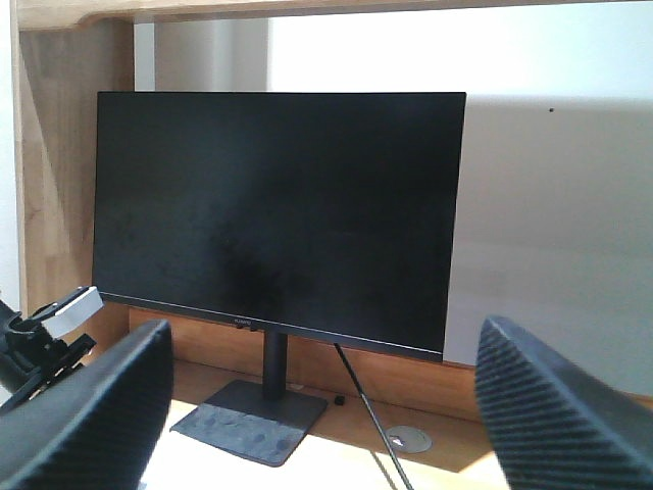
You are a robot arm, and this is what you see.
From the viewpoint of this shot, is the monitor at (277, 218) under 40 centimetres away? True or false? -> false
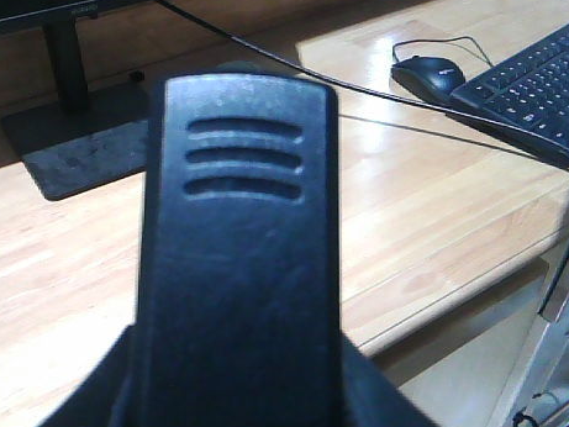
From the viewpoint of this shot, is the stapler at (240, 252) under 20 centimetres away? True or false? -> true
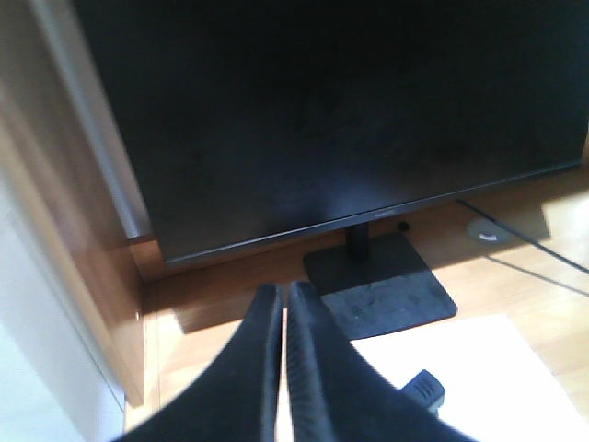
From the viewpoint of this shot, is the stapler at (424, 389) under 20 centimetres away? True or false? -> false
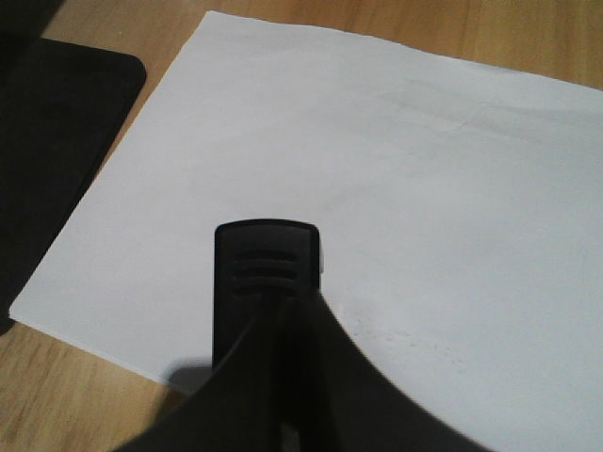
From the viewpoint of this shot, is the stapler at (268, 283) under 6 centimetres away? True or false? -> false
